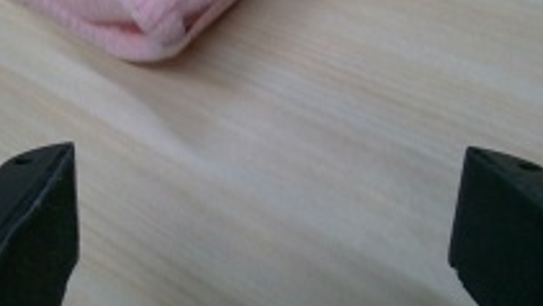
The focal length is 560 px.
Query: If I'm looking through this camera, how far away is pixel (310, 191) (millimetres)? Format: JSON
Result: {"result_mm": 142}
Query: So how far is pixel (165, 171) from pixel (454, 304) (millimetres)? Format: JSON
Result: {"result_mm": 76}
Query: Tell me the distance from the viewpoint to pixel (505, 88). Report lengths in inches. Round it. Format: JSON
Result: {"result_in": 6}
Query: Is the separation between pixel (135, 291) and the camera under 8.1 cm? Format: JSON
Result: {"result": false}
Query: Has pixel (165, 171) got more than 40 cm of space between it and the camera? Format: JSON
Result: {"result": false}
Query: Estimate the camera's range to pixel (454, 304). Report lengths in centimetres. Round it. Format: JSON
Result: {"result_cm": 13}
